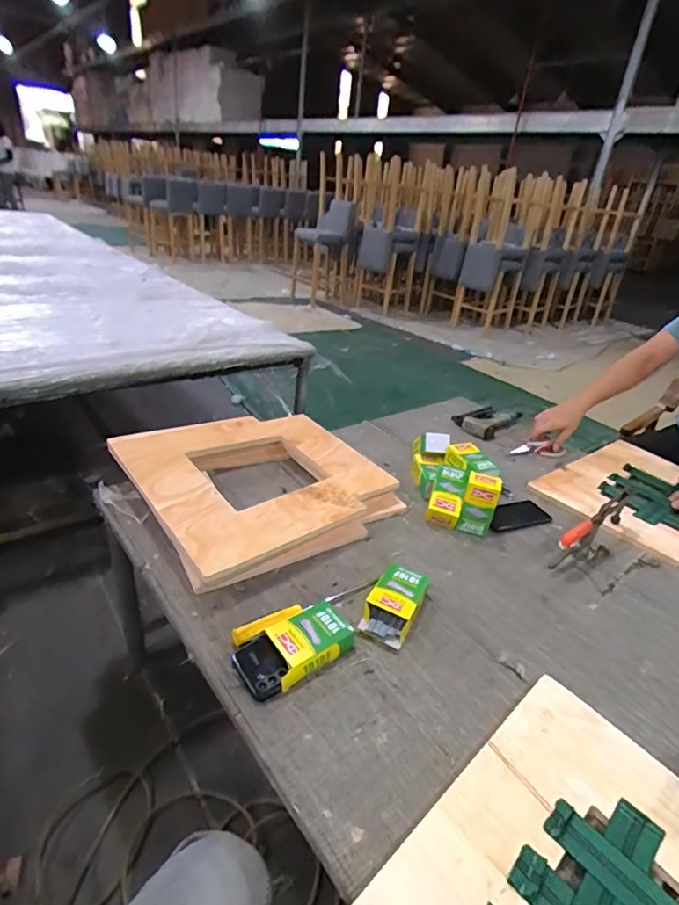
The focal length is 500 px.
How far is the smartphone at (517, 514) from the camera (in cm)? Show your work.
Edges: (489, 529), (550, 515)
Actual size across the view ≈ 14.1 cm
Size in the image = √((550 - 489)² + (529 - 515)²) = 63 px
Depth = focal length × actual size / size in the image = 500 × 14.1 / 63 = 111.9 cm
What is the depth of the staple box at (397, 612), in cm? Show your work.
Edges: (408, 569), (375, 640)
Actual size across the view ≈ 12.8 cm
Size in the image = √((408 - 375)² + (640 - 569)²) = 78 px
Depth = focal length × actual size / size in the image = 500 × 12.8 / 78 = 82.1 cm
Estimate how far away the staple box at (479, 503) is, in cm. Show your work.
Edges: (487, 474), (472, 535)
Actual size across the view ≈ 13.0 cm
Size in the image = √((487 - 472)² + (535 - 474)²) = 63 px
Depth = focal length × actual size / size in the image = 500 × 13.0 / 63 = 103.2 cm
